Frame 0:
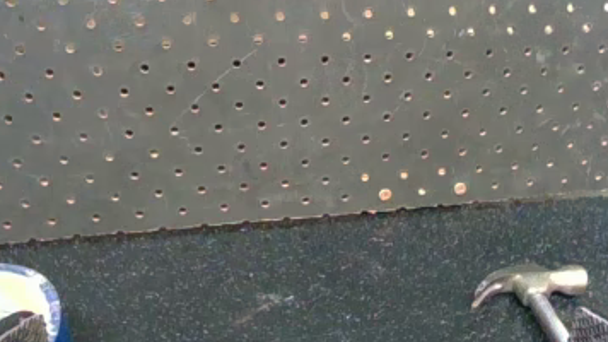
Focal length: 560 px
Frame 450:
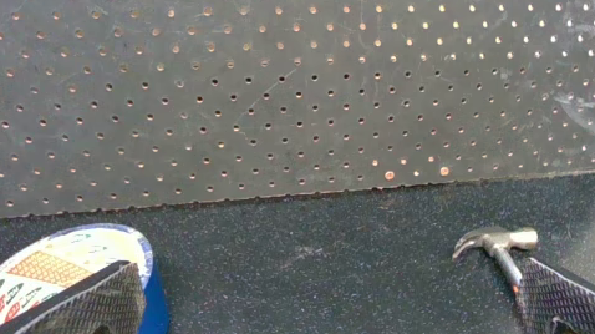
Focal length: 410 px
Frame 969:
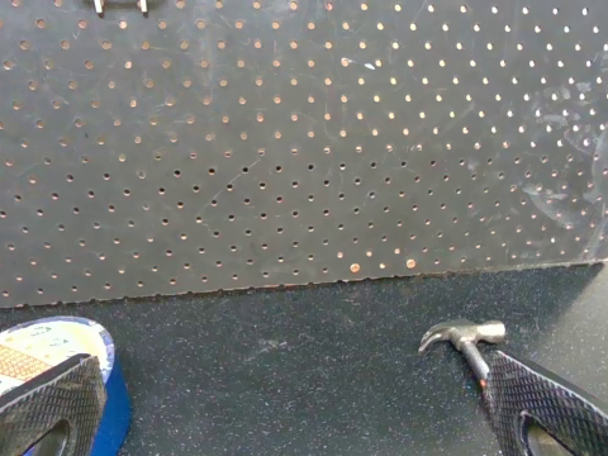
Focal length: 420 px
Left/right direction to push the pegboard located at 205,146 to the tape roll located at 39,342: left.
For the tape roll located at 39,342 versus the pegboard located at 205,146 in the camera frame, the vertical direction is down.
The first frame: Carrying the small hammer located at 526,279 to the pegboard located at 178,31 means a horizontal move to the left in the frame.
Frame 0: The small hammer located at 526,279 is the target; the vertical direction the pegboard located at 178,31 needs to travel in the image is down.
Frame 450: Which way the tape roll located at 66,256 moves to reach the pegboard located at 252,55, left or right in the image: right.
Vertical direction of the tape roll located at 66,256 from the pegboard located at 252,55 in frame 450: down
